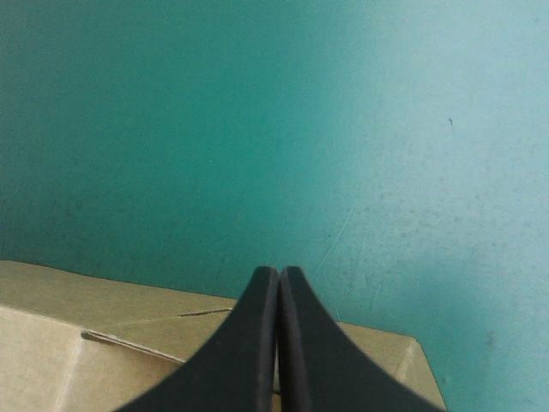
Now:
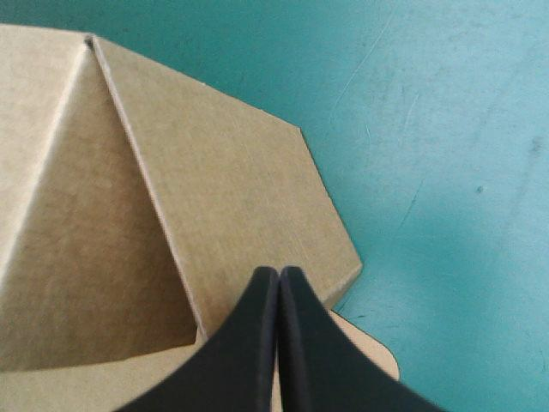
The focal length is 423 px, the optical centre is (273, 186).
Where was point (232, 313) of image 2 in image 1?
on the gripper
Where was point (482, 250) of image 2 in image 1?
out of view
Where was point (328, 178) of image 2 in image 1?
hidden
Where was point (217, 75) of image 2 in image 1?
[201, 255]
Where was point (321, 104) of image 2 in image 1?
hidden
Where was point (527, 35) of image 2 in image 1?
[469, 236]
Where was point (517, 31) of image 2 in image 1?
[460, 232]
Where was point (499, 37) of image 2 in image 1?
[445, 236]
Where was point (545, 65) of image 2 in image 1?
[488, 264]
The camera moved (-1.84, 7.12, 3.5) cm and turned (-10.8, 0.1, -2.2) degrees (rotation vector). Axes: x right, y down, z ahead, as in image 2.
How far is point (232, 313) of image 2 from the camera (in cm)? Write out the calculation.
In image 1: it moves with the camera, so can't triangulate
Depth by eye ≈ 9.2 cm
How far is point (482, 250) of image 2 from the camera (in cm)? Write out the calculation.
In image 1: out of view, so can't triangulate
Depth by eye ≈ 25.1 cm
